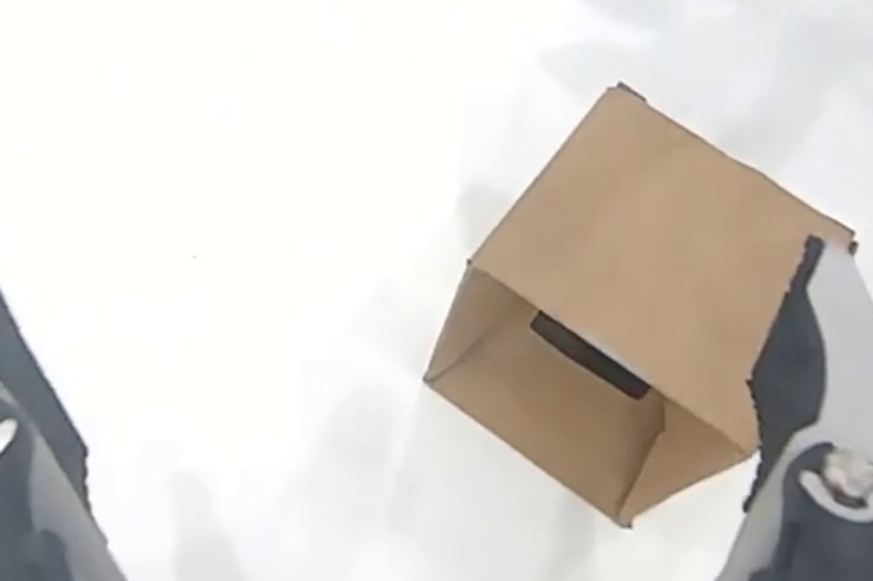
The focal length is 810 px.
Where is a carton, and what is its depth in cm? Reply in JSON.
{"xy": [643, 318], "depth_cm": 19.4}
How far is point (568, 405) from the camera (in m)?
0.27
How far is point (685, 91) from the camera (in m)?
0.36
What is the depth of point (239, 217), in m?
0.29
